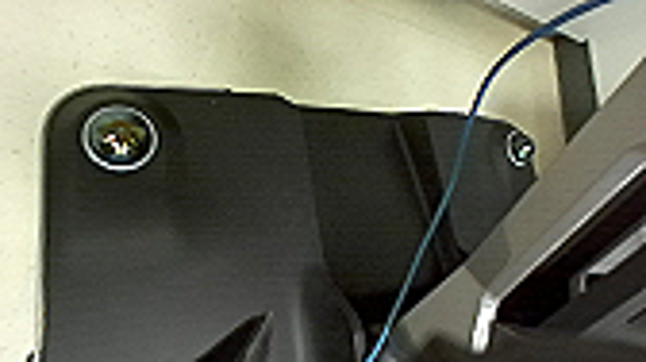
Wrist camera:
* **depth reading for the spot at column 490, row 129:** 542 mm
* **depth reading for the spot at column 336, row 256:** 386 mm
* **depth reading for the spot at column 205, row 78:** 641 mm
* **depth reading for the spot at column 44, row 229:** 264 mm
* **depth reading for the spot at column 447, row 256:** 450 mm
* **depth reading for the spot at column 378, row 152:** 481 mm
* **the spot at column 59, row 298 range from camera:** 260 mm
